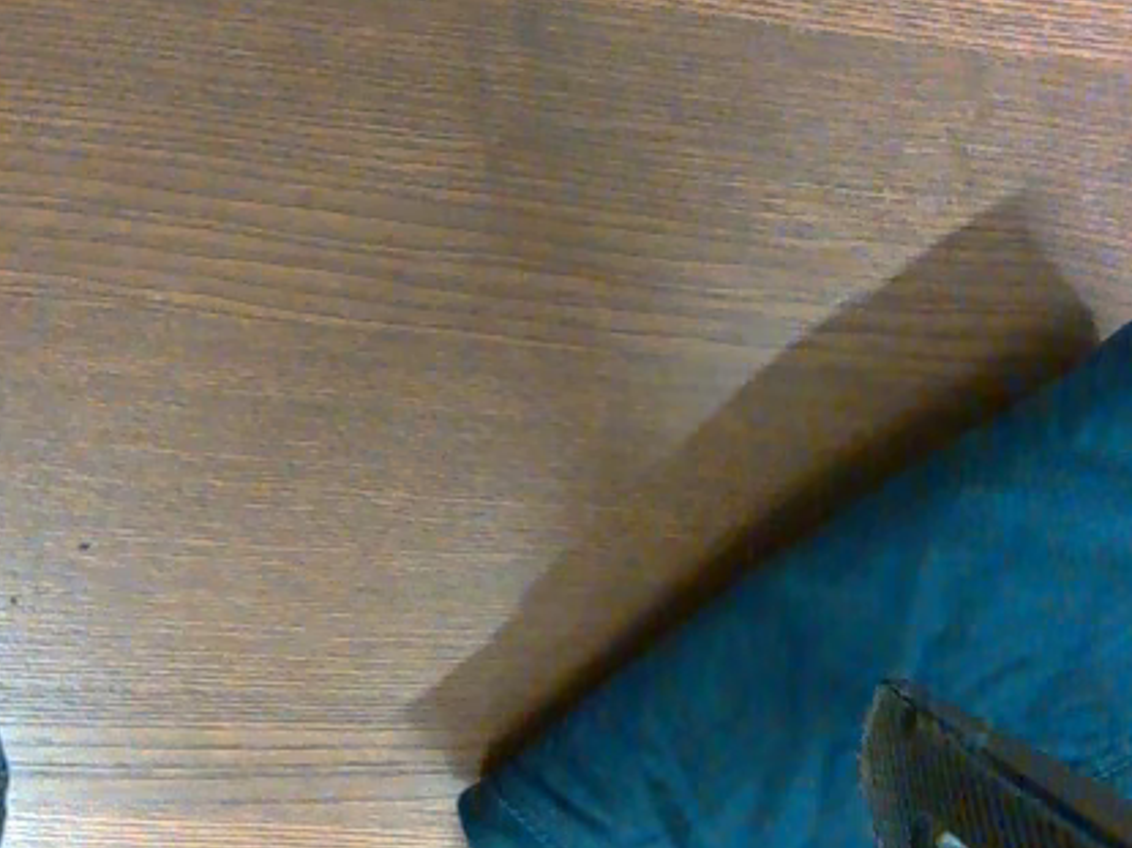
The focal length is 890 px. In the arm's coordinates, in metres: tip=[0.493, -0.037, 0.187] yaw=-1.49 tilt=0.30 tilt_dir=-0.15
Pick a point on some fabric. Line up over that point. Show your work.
Fabric: pixel (1065, 576)
Spot straight below the gripper: (394, 426)
Offset right in the image ≈ 0.201 m
Offset up in the image ≈ -0.037 m
Image right, in the arm's axes = (cos(yaw), sin(yaw)) = (cos(-1.49), sin(-1.49)) = (0.081, -0.997)
Image up, in the arm's axes = (-sin(yaw), cos(yaw)) = (0.997, 0.081)
Move = offset right × image right + offset up × image up = 0.201 × (0.081, -0.997) + (-0.037) × (0.997, 0.081) = (-0.021, -0.203) m
Target = tip + move = (0.493, -0.037) + (-0.021, -0.203) = (0.472, -0.240) m
Distance to move = √((-0.021)² + (-0.203)²) = 0.204 m
Lined up before moving (within 0.02 m)? 0.204 ≥ 0.02, so no
